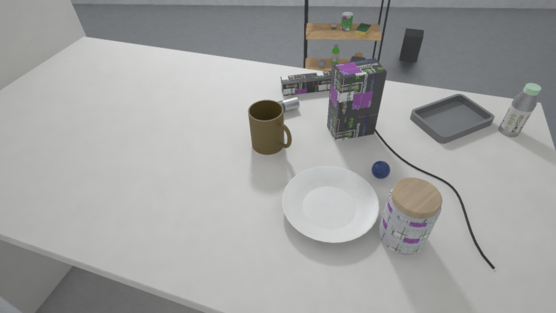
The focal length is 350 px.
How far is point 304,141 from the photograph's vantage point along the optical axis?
86.5 centimetres

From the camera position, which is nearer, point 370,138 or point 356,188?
point 356,188

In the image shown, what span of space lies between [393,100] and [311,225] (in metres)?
0.481

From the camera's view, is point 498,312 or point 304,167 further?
point 304,167

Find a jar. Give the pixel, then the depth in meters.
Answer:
(409, 215), 0.561 meters

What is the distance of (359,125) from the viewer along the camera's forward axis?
2.756 ft

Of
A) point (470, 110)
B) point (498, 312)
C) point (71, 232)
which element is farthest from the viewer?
point (470, 110)

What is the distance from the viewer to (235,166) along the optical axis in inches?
32.00

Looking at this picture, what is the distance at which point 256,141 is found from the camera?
32.19 inches

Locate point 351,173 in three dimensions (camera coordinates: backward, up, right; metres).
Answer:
(-0.752, -0.037, 0.159)

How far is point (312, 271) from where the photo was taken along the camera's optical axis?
62.1 centimetres

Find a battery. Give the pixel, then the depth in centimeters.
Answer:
[290, 104], 93.0 centimeters

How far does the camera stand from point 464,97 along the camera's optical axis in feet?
3.063

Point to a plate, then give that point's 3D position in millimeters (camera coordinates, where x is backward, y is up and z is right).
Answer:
[330, 204], at (-719, -99, 108)

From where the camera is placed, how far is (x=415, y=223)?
22.22 inches

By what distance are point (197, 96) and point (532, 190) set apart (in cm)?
85.9

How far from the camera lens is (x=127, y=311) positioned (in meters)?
1.367

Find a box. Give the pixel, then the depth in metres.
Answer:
(355,98), 0.780 metres

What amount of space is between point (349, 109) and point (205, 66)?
55.8cm

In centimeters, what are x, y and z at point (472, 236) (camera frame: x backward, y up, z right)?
(-65.4, -15.1, 36.5)

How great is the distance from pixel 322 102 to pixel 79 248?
2.217ft
